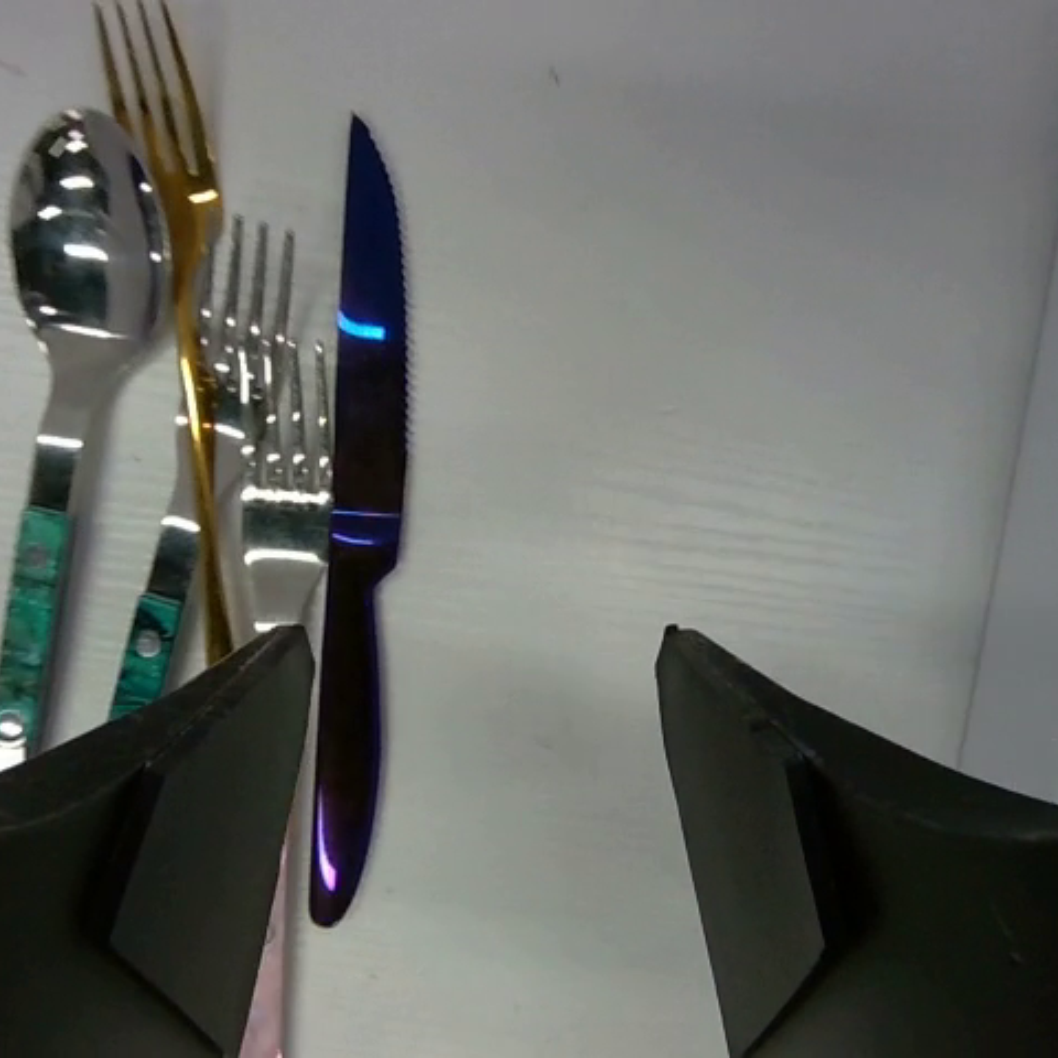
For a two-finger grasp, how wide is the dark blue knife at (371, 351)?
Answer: Roughly 0.7 inches
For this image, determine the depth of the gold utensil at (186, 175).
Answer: Roughly 8.7 inches
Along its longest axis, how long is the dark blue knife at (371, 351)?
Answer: Roughly 7.9 inches
